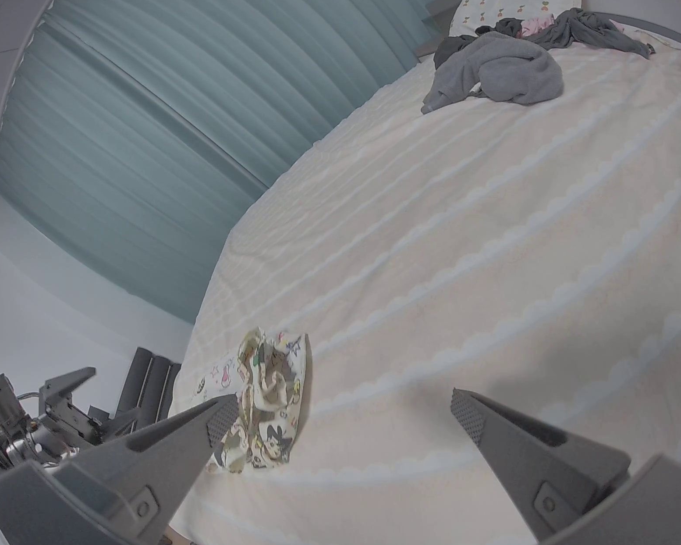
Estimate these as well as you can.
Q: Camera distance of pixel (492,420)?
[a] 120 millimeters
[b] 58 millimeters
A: b
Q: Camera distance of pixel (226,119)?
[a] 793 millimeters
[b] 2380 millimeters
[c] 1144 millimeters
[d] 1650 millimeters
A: c
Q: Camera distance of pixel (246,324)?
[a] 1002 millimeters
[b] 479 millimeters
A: b
